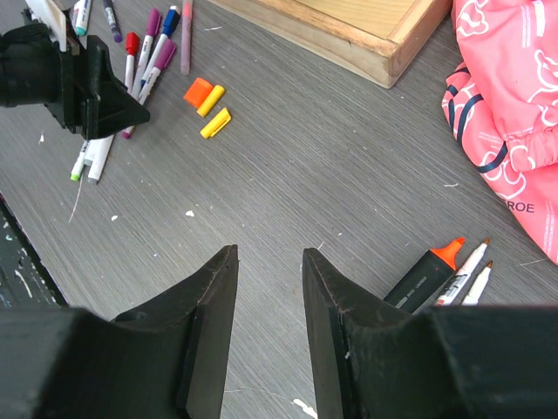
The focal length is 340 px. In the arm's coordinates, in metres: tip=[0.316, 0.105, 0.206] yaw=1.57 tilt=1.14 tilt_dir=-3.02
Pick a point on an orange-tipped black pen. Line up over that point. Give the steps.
Orange-tipped black pen: pixel (434, 268)
Where the gripper would land: (324, 279)
Offset right in the image ~ 0.097 m
Offset up in the image ~ 0.006 m
Image right, in the arm's axes = (cos(yaw), sin(yaw)) = (cos(1.57), sin(1.57)) = (0.001, 1.000)
Image up, in the arm's axes = (-sin(yaw), cos(yaw)) = (-1.000, 0.001)
Move = offset right * image right + offset up * image up = 0.097 * (0.001, 1.000) + 0.006 * (-1.000, 0.001) = (-0.006, 0.097) m
Goal = tip + move = (0.316, 0.105) + (-0.006, 0.097) = (0.310, 0.202) m
Distance to move = sqrt((-0.006)**2 + 0.097**2) = 0.097 m
Lined up before the move (within 0.02 m)? 0.097 >= 0.02, so no
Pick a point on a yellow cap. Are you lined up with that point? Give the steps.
Yellow cap: pixel (221, 118)
Where the gripper would land: (324, 279)
Offset right in the image ~ -0.109 m
Offset up in the image ~ 0.182 m
Image right, in the arm's axes = (cos(yaw), sin(yaw)) = (cos(1.57), sin(1.57)) = (0.001, 1.000)
Image up, in the arm's axes = (-sin(yaw), cos(yaw)) = (-1.000, 0.001)
Move = offset right * image right + offset up * image up = -0.109 * (0.001, 1.000) + 0.182 * (-1.000, 0.001) = (-0.182, -0.109) m
Goal = tip + move = (0.316, 0.105) + (-0.182, -0.109) = (0.134, -0.004) m
Distance to move = sqrt((-0.182)**2 + (-0.109)**2) = 0.212 m
Lined up (within 0.02 m)? 0.212 >= 0.02, so no
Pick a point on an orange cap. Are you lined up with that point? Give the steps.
Orange cap: pixel (202, 87)
Where the gripper would land: (324, 279)
Offset right in the image ~ -0.134 m
Offset up in the image ~ 0.224 m
Image right, in the arm's axes = (cos(yaw), sin(yaw)) = (cos(1.57), sin(1.57)) = (0.001, 1.000)
Image up, in the arm's axes = (-sin(yaw), cos(yaw)) = (-1.000, 0.001)
Move = offset right * image right + offset up * image up = -0.134 * (0.001, 1.000) + 0.224 * (-1.000, 0.001) = (-0.224, -0.134) m
Goal = tip + move = (0.316, 0.105) + (-0.224, -0.134) = (0.092, -0.029) m
Distance to move = sqrt((-0.224)**2 + (-0.134)**2) = 0.261 m
Lined up (within 0.02 m)? 0.261 >= 0.02, so no
